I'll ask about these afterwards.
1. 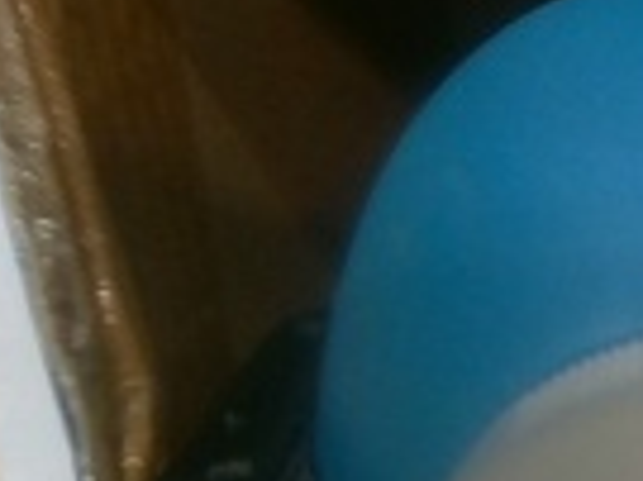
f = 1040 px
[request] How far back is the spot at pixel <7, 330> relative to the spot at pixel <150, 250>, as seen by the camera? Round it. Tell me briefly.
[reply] The spot at pixel <7, 330> is 0.19 meters farther back.
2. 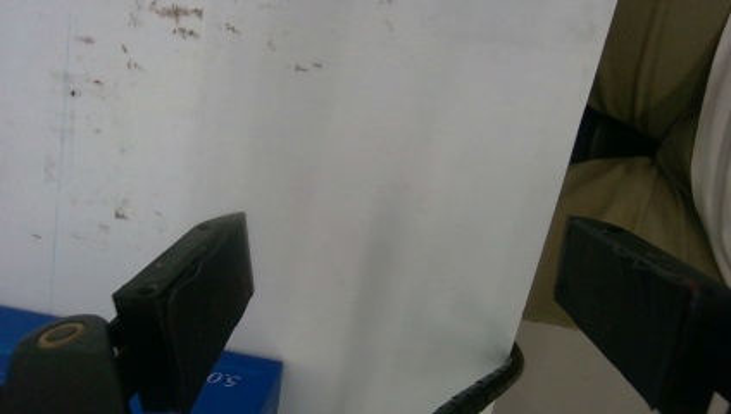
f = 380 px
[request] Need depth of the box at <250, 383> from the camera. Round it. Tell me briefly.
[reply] That's 0.22 meters.
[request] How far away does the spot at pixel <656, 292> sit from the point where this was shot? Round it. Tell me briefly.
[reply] Roughly 0.07 meters from the viewpoint.
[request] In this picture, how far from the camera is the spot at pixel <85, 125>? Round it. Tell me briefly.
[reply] I'd say 0.22 meters.
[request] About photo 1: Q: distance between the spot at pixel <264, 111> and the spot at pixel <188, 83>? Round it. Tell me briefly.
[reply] My estimate is 0.02 meters.
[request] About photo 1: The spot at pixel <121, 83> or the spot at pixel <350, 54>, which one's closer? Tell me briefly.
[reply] It looks like the spot at pixel <121, 83> is nearer.
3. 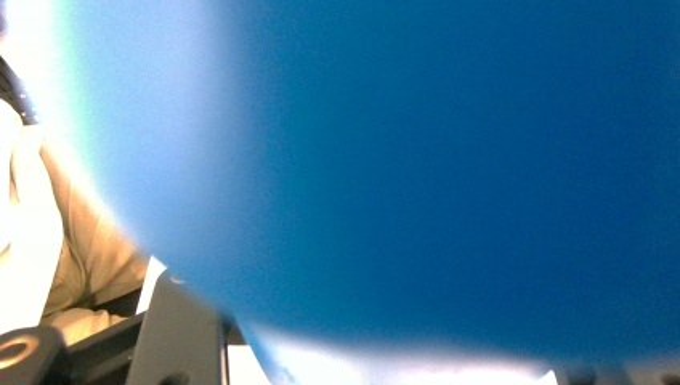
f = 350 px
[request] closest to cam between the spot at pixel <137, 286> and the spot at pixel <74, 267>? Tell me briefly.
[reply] Should be the spot at pixel <74, 267>.
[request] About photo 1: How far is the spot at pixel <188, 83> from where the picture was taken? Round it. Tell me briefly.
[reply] Estimated at 0.12 meters.
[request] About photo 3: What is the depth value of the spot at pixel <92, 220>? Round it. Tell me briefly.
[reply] Roughly 0.34 meters.
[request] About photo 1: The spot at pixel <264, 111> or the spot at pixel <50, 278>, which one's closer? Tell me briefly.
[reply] Pretty sure it's the spot at pixel <50, 278>.
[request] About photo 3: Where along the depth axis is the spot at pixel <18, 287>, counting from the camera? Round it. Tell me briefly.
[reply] About 0.27 meters.
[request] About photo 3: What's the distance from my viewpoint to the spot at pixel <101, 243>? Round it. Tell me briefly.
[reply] That's 0.34 meters.
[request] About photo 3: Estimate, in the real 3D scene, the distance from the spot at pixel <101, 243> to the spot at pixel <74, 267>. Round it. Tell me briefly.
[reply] Roughly 0.03 meters.
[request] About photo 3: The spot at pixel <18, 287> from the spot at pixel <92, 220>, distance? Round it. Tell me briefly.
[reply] The distance is about 0.09 meters.
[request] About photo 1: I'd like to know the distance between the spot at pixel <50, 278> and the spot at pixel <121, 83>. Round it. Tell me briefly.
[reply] approx 0.02 meters
